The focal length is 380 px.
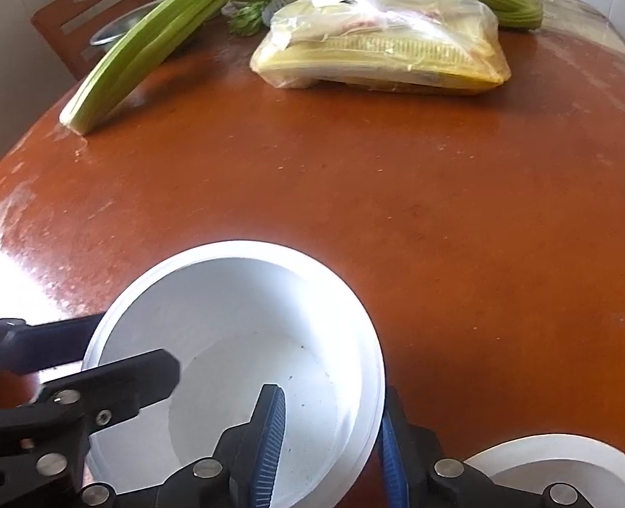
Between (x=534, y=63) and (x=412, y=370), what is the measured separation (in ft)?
1.22

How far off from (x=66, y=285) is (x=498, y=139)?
0.32 meters

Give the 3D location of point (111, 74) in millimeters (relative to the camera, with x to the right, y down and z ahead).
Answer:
(-200, -184, 311)

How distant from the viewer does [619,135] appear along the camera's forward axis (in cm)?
24.7

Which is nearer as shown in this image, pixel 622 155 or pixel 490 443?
pixel 490 443

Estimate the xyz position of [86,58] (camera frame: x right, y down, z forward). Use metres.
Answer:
(-0.641, -0.575, 0.836)

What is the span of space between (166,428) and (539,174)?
0.26 m

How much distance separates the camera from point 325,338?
0.442 feet

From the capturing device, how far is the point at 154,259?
21.6 centimetres

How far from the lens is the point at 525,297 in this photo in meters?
0.17

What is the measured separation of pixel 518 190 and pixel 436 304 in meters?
0.10

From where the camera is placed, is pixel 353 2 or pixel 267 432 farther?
pixel 353 2

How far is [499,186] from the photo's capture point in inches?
8.57

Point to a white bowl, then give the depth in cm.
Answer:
(241, 320), 15.4 cm

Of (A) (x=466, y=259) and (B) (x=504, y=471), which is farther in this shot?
(A) (x=466, y=259)

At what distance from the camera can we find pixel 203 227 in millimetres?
225

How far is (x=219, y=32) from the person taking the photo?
451mm

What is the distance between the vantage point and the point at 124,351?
13.2 centimetres

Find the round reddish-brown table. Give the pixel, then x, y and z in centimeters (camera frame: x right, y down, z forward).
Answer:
(461, 221), at (8.4, -2.0, 20.4)

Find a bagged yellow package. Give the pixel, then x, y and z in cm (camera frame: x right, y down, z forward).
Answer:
(387, 46), at (5.5, -16.3, 25.9)

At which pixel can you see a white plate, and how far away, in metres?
[584,467], 0.078 metres
